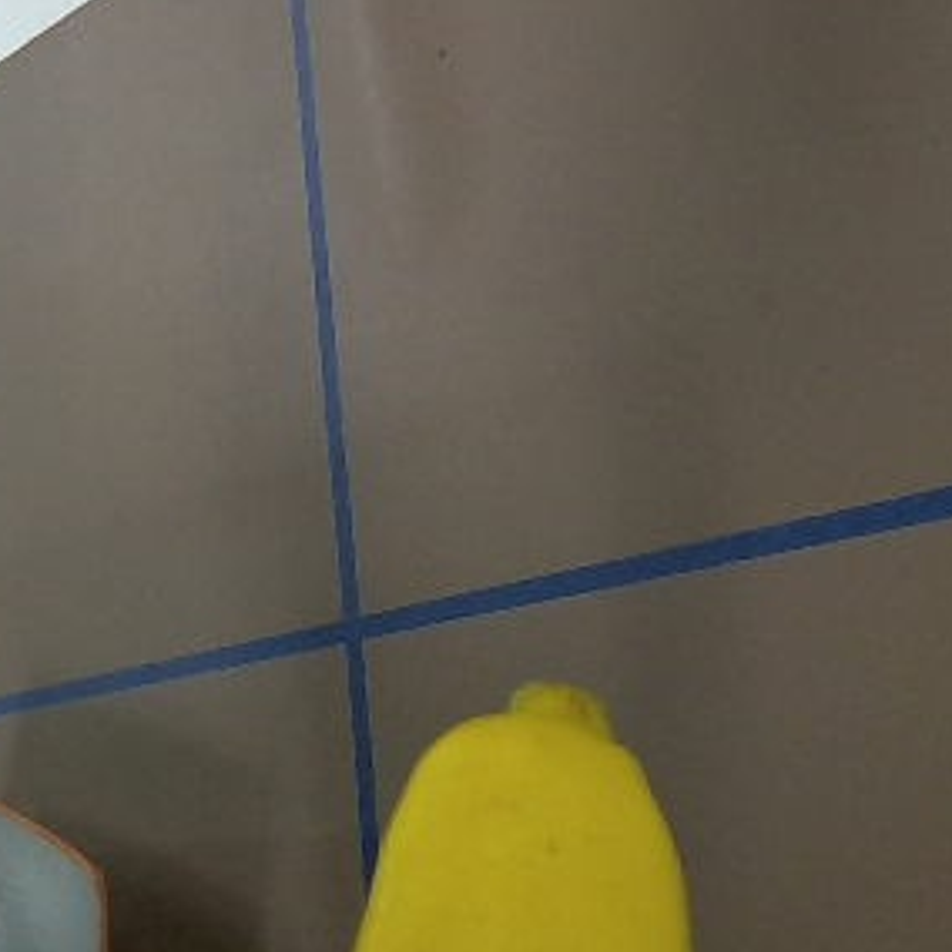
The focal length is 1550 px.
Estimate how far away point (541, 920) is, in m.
0.148
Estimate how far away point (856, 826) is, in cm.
51.1
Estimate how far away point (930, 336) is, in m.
0.524
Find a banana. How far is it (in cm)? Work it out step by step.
Pixel: (524, 946)
Edge pixels: (373, 886), (685, 886)
Size in the image = 685 - 373 = 312 px
True size ≈ 3.2 cm
Depth = focal length * true size / size in the image = 1550 * 3.2 / 312 = 15.9 cm
